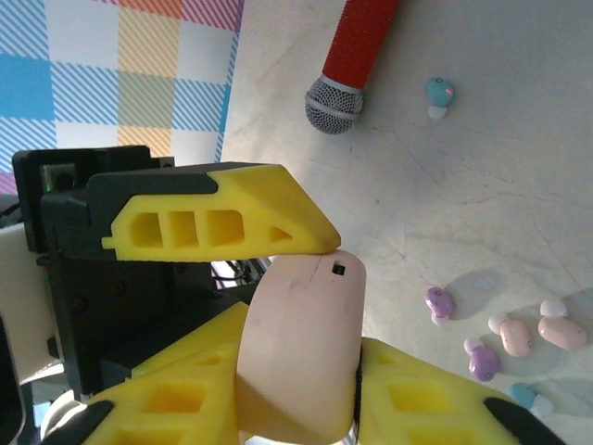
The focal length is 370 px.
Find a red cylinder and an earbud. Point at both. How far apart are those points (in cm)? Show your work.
Red cylinder: at (365, 22), depth ≈ 27.6 cm
Earbud: at (513, 333), depth ≈ 21.7 cm
Difference across the image ≈ 23.3 cm
Depth difference = 27.6 - 21.7 = 5.9 cm
Distance = sqrt(difference across the image^2 + depth difference^2) = sqrt(23.3^2 + 5.9^2) = 24.0 cm
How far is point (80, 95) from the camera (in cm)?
54.8
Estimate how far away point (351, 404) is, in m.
0.078
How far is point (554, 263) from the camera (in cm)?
20.3
